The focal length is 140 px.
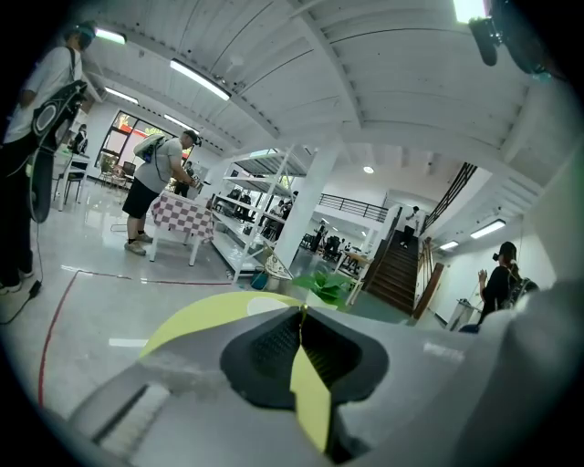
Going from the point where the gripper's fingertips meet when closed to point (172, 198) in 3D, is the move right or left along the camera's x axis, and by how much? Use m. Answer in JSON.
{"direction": "left", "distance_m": 1.255}

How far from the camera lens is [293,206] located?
1.917 meters

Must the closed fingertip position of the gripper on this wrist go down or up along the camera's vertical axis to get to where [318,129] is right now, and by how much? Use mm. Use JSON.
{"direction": "up", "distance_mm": 1849}

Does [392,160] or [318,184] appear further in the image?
[392,160]

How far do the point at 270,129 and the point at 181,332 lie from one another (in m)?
3.330

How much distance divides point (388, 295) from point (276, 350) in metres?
3.666

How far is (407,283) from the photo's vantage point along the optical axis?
282.2 centimetres

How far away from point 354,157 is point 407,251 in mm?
4674

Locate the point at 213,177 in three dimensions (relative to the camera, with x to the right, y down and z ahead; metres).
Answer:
(-2.947, -2.137, 4.414)

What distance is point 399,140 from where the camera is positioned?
4.063 ft

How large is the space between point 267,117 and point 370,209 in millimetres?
5391

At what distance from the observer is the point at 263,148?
3088 millimetres

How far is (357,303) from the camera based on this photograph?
2.113 meters

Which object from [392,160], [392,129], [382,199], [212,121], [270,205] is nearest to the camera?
[392,129]

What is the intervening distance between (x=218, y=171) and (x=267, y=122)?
3043mm

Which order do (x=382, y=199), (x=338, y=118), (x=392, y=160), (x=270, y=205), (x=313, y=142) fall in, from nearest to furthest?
(x=338, y=118) < (x=313, y=142) < (x=392, y=160) < (x=382, y=199) < (x=270, y=205)

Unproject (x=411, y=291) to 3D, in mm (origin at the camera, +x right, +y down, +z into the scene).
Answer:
(2771, 1332, 2565)

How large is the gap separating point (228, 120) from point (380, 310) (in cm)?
534.8

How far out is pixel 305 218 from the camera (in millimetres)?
1907

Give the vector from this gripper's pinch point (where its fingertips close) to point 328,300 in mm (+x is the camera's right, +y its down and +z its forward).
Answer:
(81, 120, 232)

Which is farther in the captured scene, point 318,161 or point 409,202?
point 409,202

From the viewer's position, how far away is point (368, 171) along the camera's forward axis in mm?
5350

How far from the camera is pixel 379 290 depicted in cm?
286.4

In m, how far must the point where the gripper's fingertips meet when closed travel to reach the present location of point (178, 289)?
1.465

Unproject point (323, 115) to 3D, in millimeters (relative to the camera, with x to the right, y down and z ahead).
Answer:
(460, -1910, 1751)

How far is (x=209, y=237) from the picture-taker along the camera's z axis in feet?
4.955

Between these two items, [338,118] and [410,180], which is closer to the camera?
[338,118]
